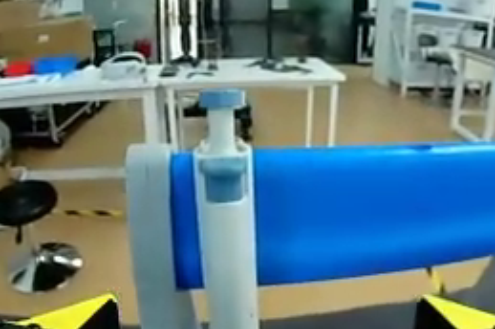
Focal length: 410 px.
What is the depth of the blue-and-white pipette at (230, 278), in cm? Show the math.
Actual span: about 2.3 cm
Opposite edges: (204, 280), (257, 278)
Span in the image = sqrt((257 - 204)^2 + (280 - 278)^2) = 53 px
Depth = focal length * actual span / span in the image = 410 * 2.3 / 53 = 17.8 cm
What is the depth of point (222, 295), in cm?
16.5
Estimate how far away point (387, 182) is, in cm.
20.0
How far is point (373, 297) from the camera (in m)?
1.52
